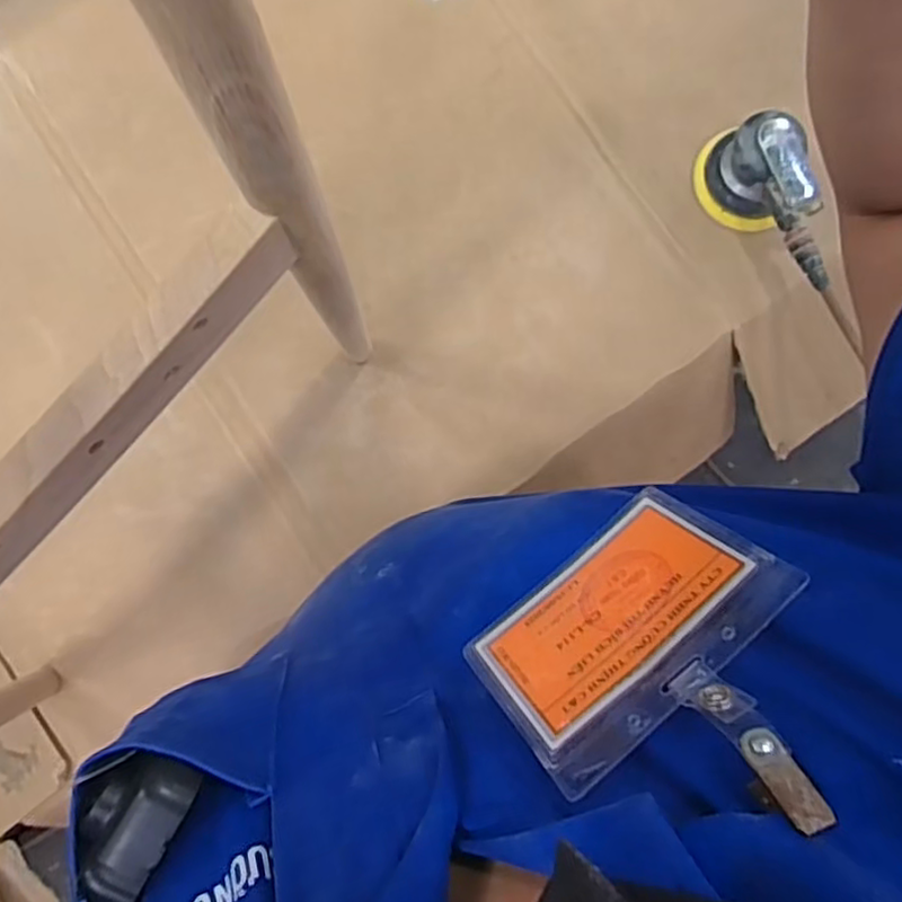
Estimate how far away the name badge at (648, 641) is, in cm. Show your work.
Opposite edges: (465, 650), (834, 824)
True size ≈ 13.2 cm
Size in pixels = √((834 - 465)² + (824 - 650)²) = 408 px
Focal length ≈ 740 px
Depth = focal length × true size / size in pixels = 740 × 13.2 / 408 = 23.9 cm
